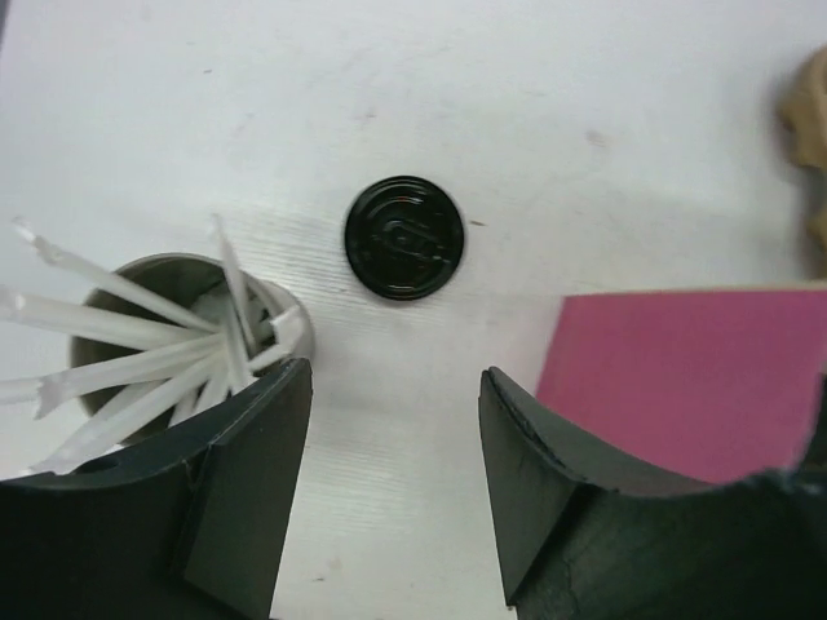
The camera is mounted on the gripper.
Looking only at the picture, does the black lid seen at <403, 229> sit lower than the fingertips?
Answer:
No.
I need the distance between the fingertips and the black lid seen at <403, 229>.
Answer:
The fingertips are 9.6 in from the black lid seen at <403, 229>.
